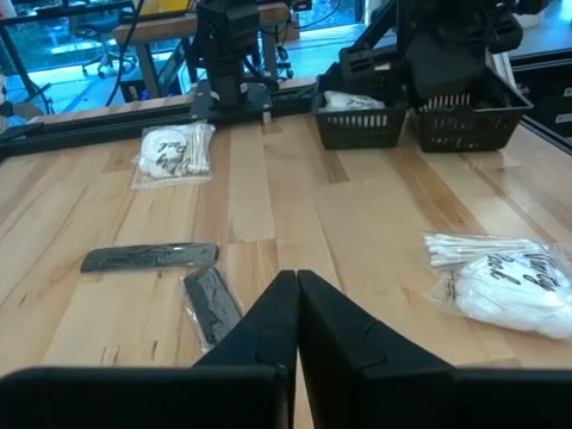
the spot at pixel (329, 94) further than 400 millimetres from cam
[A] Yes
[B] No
[A] Yes
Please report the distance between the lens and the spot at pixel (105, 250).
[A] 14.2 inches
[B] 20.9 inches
[A] 14.2 inches
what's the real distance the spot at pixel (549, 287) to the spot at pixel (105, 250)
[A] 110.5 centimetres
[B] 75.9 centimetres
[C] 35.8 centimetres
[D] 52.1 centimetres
[C] 35.8 centimetres
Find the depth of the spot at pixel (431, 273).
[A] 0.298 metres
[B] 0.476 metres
[A] 0.298 metres
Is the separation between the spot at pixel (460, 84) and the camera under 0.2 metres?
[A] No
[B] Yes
[A] No
